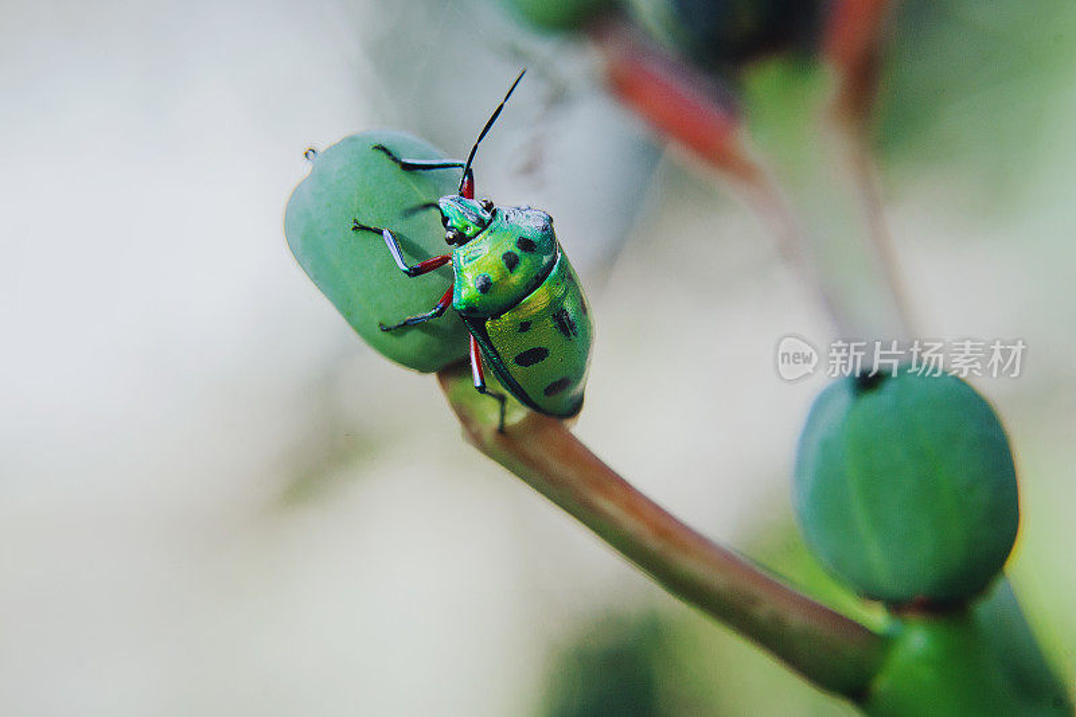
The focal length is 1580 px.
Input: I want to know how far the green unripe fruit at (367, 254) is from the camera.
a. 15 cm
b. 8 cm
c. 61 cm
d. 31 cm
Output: b
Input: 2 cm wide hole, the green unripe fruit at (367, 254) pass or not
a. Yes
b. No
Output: a
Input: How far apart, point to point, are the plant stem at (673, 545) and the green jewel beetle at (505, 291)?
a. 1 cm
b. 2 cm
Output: b
